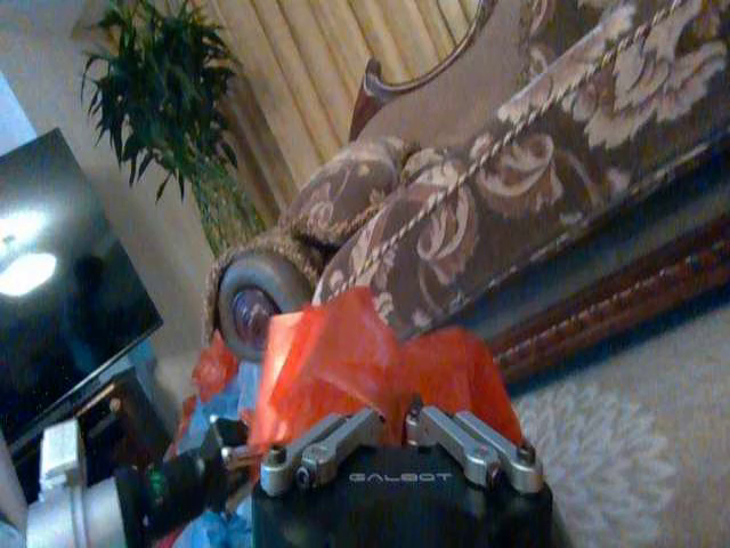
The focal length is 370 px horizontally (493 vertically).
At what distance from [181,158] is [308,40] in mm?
975

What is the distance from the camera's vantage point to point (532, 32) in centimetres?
117.2

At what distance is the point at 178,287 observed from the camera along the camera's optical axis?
240.3cm

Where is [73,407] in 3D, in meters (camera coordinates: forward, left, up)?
(1.827, 1.481, -0.466)

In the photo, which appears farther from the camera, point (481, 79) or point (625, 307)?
point (481, 79)

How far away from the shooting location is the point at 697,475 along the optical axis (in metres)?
0.54

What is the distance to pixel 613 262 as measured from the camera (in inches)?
28.25

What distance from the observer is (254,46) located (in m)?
2.44

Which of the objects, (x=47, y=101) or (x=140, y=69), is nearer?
(x=140, y=69)

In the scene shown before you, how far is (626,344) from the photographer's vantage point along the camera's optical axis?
80.8cm

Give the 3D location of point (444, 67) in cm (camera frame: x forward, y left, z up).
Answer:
(157.6, -31.5, 68.5)

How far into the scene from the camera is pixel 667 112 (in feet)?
1.84

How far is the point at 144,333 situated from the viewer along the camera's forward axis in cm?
206.4

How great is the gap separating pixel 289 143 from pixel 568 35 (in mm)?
1872

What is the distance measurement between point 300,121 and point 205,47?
2.184 feet

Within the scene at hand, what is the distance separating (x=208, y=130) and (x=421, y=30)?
4.174 feet

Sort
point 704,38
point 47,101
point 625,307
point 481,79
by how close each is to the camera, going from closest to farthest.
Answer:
point 704,38, point 625,307, point 481,79, point 47,101

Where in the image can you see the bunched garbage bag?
[342,355]
